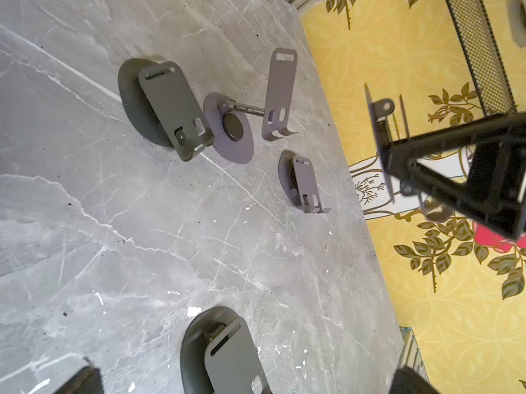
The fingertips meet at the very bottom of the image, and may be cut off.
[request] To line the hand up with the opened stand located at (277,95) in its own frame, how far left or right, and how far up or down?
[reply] It's 38 mm right and 43 mm up.
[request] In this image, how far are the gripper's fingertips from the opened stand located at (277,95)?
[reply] About 278 mm straight-line.
